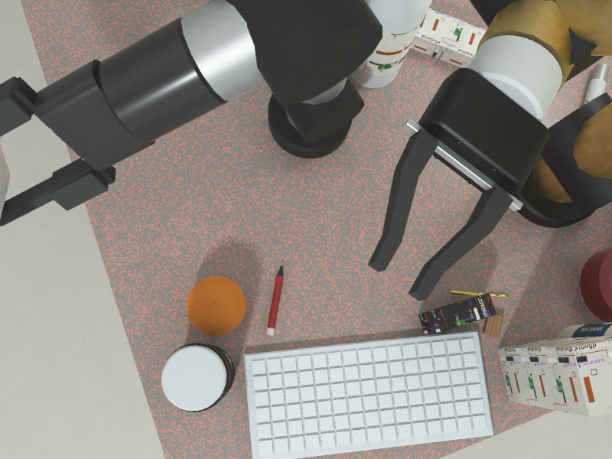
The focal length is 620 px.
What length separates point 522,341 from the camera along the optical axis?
2.661 ft

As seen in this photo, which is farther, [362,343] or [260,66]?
[362,343]

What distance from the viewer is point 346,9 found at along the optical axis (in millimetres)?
387

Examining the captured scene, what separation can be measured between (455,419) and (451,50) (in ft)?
1.60

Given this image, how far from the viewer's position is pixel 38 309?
1.55 metres

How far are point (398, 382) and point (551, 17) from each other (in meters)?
0.47

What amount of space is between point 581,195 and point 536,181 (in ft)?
0.32

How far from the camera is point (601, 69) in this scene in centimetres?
87.3

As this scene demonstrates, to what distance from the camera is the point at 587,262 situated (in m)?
0.84

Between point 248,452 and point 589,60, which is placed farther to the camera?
point 248,452

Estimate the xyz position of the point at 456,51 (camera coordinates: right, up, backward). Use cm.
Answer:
(20.6, 24.3, -84.9)

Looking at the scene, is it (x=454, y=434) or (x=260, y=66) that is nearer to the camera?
(x=260, y=66)

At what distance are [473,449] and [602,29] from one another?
1.32 m

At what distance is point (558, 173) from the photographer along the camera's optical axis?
0.74 m

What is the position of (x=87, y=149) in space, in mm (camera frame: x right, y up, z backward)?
(-164, 60, -466)

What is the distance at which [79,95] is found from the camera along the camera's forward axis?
43.2 centimetres

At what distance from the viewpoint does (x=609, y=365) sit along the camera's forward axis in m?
0.61

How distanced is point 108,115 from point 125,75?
38mm

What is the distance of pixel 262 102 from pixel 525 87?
45.7 centimetres

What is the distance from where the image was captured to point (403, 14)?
0.68m

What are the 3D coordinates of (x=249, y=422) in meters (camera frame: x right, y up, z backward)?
(-0.069, -0.236, -0.757)

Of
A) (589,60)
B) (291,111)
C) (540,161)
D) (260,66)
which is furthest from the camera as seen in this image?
(540,161)

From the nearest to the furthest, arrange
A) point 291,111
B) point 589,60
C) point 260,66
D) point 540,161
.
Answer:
1. point 260,66
2. point 589,60
3. point 291,111
4. point 540,161
